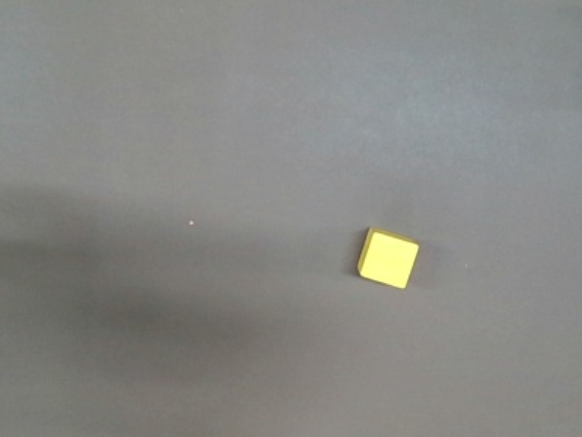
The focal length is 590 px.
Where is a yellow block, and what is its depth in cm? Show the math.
Location: (386, 259)
Opposite edges: (363, 250), (412, 266)
Size in the image = √((412 − 363)² + (266 − 250)²) = 52 px
Physical size ≈ 5.3 cm
Depth = focal length × physical size / size in the image = 590 × 5.3 / 52 = 60.1 cm
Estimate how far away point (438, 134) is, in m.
0.631
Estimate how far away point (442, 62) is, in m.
0.619
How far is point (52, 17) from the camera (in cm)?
62.6
